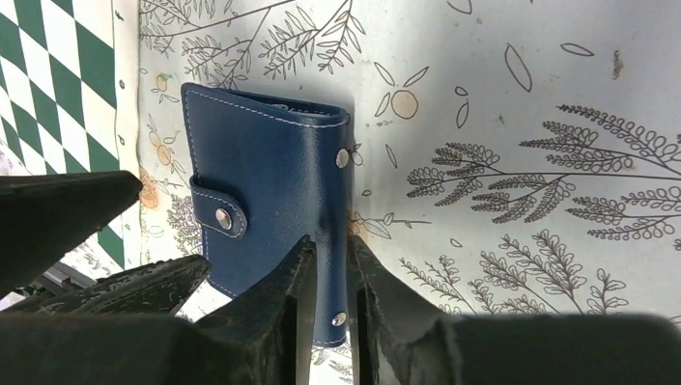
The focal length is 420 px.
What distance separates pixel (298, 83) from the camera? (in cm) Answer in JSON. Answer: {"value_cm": 15.2}
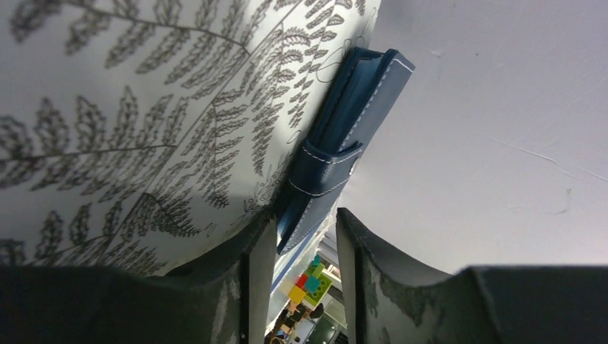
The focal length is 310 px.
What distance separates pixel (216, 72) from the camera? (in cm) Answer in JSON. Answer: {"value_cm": 6.2}
